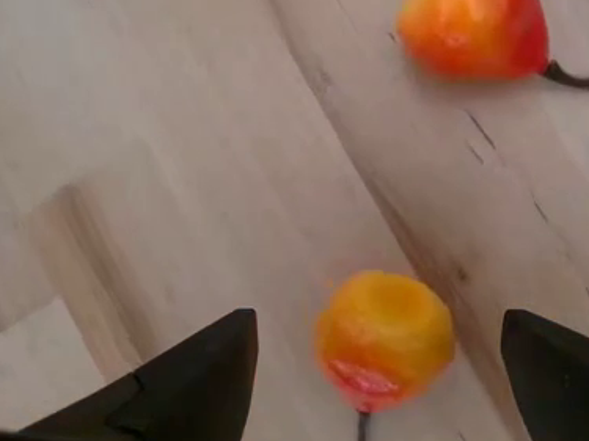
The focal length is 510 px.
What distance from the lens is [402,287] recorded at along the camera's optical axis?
0.361 ft

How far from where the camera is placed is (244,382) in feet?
0.31

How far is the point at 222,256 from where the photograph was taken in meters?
0.14

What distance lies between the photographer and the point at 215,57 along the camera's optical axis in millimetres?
137

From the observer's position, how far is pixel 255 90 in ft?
0.44

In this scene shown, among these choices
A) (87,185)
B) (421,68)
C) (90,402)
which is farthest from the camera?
(87,185)

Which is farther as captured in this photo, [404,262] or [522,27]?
[404,262]

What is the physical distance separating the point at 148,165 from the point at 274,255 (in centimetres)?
4.2

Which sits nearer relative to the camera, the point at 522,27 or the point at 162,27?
the point at 522,27

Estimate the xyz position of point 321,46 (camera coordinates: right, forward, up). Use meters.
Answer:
(0.007, 0.130, 0.044)

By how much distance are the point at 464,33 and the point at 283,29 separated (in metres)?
0.05

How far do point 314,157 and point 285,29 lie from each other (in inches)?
1.33

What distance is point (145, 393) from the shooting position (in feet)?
0.23

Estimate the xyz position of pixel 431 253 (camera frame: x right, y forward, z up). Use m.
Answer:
(0.034, 0.123, -0.008)

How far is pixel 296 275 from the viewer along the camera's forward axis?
13.1cm

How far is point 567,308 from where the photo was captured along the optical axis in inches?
4.52

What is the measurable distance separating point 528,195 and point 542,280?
2.1cm

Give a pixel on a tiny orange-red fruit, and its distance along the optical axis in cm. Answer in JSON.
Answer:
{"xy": [384, 338], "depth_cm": 10.4}
